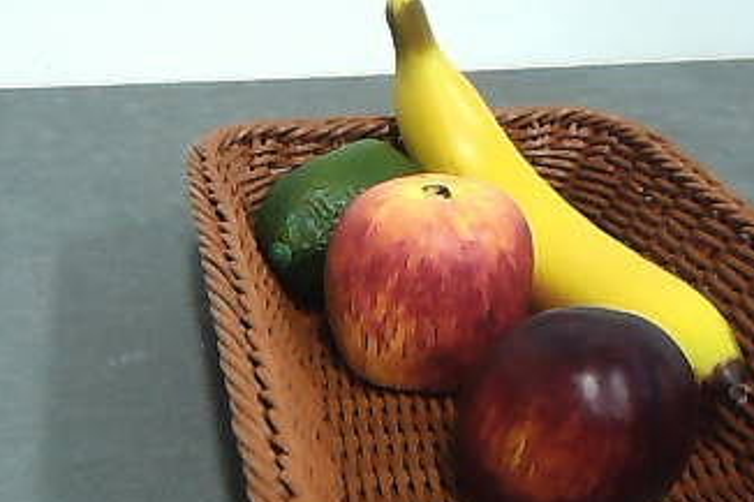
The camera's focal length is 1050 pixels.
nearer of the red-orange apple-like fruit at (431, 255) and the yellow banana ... The red-orange apple-like fruit.
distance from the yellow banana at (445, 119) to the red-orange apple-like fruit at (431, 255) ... 10.7 centimetres.
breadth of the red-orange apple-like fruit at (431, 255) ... 6.6 centimetres.
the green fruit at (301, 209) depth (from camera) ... 39.4 centimetres.
